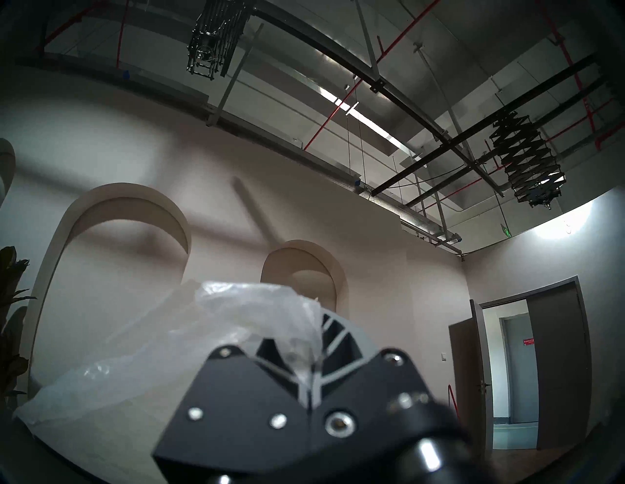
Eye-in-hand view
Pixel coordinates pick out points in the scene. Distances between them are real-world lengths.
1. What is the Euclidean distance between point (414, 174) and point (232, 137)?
3.77 metres
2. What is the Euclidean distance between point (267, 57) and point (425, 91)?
2.75 metres
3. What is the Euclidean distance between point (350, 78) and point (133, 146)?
3.70 metres
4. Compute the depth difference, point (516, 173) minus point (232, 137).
-0.75 metres
